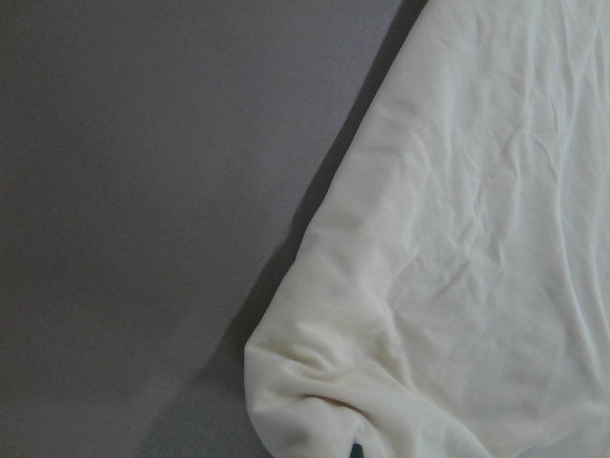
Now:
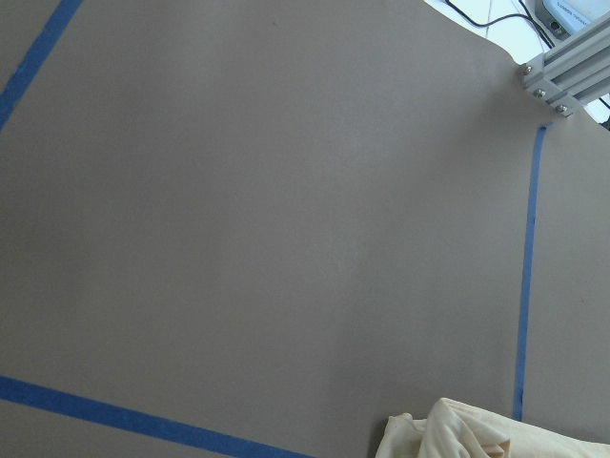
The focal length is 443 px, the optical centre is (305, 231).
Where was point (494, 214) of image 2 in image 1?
out of view
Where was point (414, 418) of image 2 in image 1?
out of view
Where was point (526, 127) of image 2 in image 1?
out of view
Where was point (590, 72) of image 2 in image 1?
out of view
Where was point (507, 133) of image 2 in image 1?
out of view
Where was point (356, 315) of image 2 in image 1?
out of view
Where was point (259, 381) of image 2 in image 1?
out of view
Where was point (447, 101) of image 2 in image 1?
out of view
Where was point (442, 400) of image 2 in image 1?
out of view
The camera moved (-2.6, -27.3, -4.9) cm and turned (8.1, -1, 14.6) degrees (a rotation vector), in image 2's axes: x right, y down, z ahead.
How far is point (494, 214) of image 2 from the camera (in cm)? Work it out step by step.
In image 1: out of view, so can't triangulate
Depth by eye ≈ 38.7 cm
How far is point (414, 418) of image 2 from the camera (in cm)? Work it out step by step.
In image 1: out of view, so can't triangulate
Depth by eye ≈ 30.5 cm
